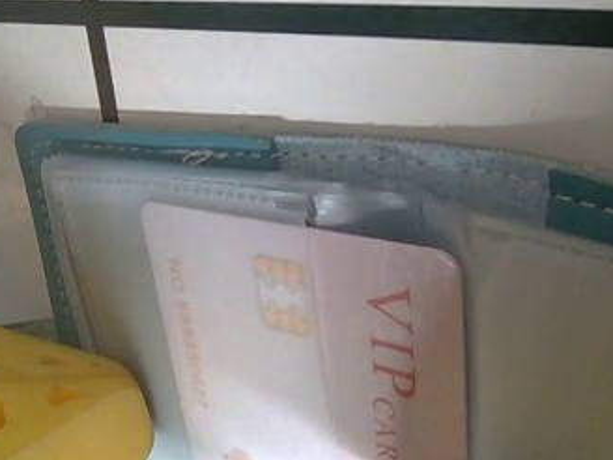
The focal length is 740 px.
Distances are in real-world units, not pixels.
est. distance point [193, 85] to point [120, 301]: 3.9cm
point [322, 96] camera depth: 10.0cm
point [32, 277]/point [137, 146] farther from lens: Point [32, 277]
point [260, 143] distance from lens: 10.6cm
camera range to point [120, 301]: 12.7cm
